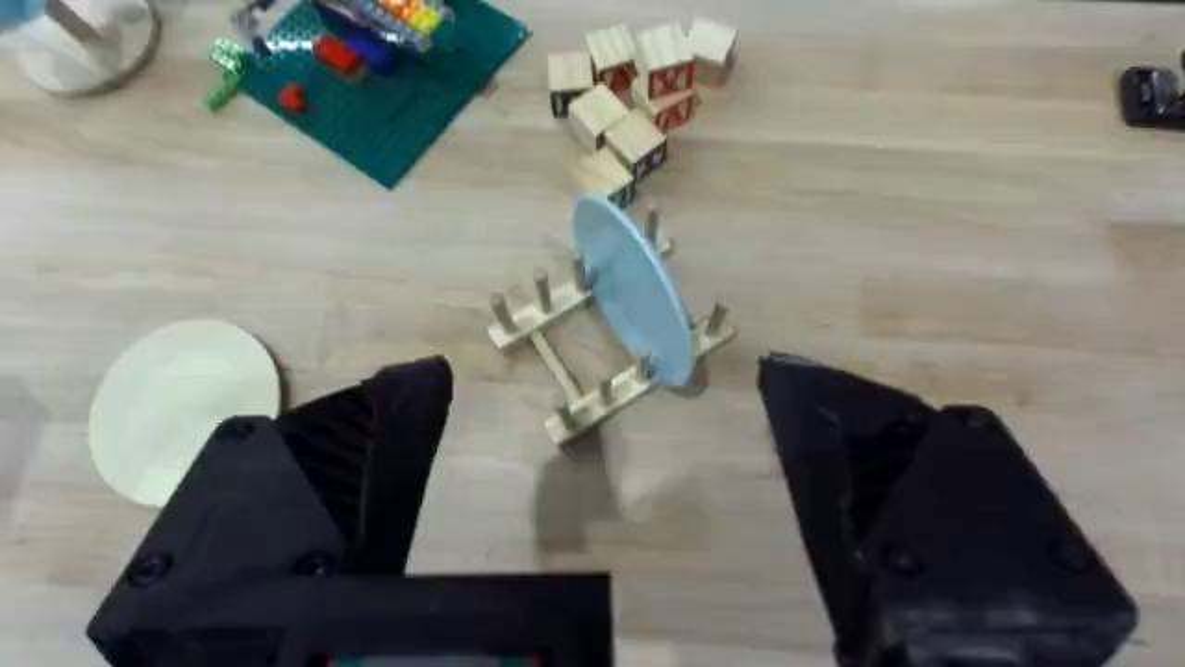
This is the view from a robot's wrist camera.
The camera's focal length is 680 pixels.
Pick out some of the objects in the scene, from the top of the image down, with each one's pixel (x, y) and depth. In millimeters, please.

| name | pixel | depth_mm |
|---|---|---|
| wooden block | [713, 45] | 453 |
| white round stand | [91, 47] | 494 |
| wooden block | [611, 50] | 453 |
| red toy brick | [330, 50] | 466 |
| wooden block | [663, 56] | 415 |
| wooden block | [569, 73] | 449 |
| black plastic object | [1148, 97] | 451 |
| red toy brick | [291, 97] | 467 |
| wooden block | [597, 110] | 439 |
| wooden block | [667, 113] | 448 |
| green building baseplate | [380, 123] | 473 |
| wooden block | [641, 147] | 430 |
| wooden block | [600, 173] | 425 |
| light blue plate | [632, 286] | 359 |
| cream plate | [156, 406] | 418 |

